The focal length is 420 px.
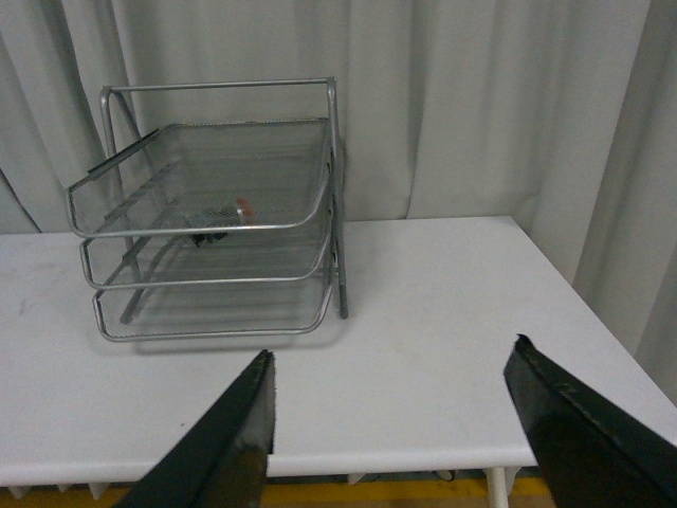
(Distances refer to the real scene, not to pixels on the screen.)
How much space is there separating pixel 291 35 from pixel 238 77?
0.319 feet

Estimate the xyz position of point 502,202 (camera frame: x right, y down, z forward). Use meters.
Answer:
(0.292, -0.101, 0.748)

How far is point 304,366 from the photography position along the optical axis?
0.461 metres

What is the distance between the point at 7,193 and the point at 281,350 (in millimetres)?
594

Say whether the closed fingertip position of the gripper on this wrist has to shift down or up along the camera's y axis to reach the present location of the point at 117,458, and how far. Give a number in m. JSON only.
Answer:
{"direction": "down", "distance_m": 0.156}

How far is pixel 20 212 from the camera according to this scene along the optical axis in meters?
0.736

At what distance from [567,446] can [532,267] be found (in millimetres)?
597

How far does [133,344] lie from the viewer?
1.642 ft

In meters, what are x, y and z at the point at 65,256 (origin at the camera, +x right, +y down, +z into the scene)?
(-0.449, -0.004, 0.684)

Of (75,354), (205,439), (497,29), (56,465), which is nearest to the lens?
(205,439)

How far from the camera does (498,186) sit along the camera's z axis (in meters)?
0.727

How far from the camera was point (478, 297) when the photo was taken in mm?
561

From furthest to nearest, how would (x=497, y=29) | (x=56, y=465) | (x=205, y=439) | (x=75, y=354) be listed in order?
(x=497, y=29), (x=75, y=354), (x=56, y=465), (x=205, y=439)

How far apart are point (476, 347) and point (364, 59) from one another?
0.424 meters

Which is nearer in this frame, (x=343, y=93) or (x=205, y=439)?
(x=205, y=439)

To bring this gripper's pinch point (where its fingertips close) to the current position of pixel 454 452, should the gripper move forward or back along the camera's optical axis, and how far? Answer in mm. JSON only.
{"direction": "forward", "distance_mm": 267}

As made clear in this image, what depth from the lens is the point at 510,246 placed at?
673 millimetres

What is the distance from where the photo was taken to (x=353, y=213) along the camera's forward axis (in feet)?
2.464

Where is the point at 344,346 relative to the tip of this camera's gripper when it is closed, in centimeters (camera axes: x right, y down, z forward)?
(-0.2, 7.9, 38.7)

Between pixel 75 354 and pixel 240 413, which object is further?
pixel 75 354

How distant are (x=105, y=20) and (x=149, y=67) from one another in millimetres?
73

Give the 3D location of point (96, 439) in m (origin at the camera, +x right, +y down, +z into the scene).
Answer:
(-0.227, 0.169, 0.390)

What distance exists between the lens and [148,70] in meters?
0.601

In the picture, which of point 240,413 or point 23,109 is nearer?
point 240,413

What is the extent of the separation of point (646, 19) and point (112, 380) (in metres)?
0.807

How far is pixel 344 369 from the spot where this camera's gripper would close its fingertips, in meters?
0.369

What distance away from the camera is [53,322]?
0.538 m
